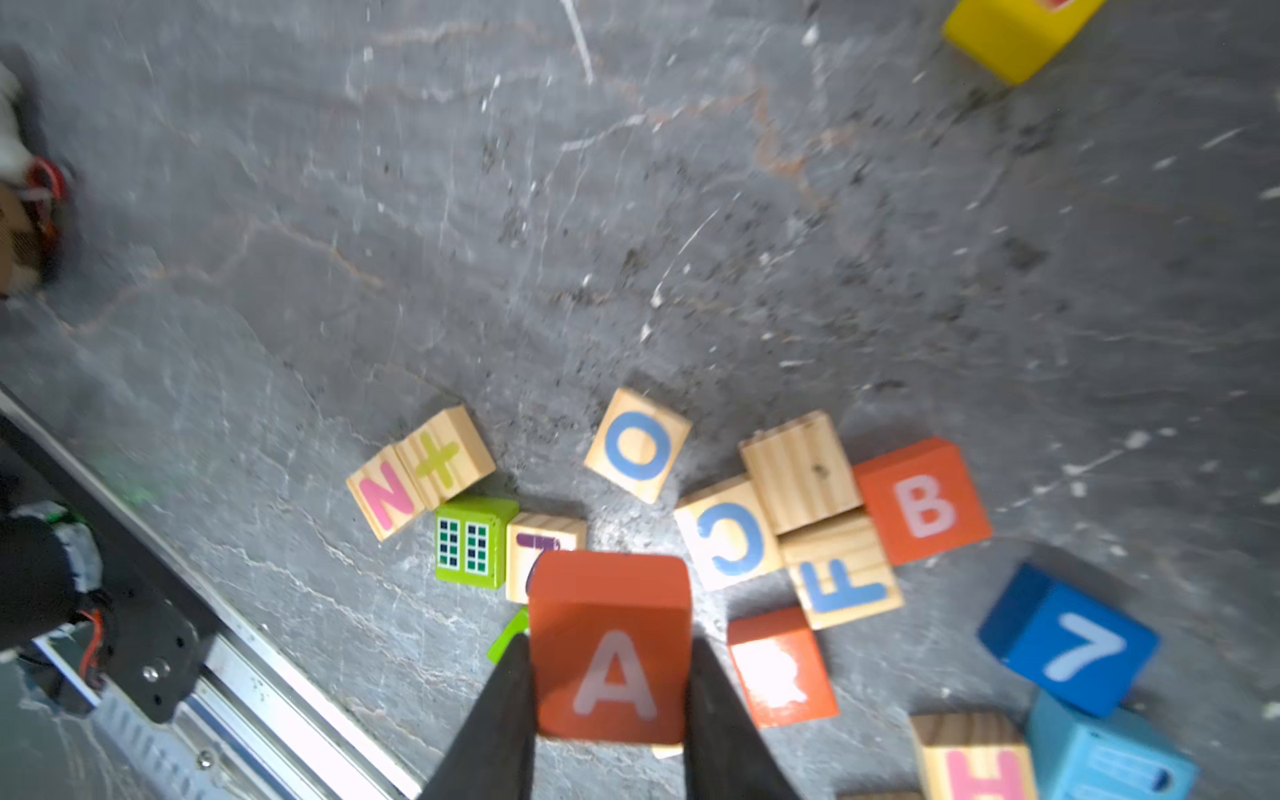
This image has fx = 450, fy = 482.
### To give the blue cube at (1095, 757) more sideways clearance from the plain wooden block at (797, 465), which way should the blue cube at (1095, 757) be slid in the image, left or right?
right

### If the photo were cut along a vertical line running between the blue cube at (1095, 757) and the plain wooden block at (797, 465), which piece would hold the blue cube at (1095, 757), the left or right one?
right

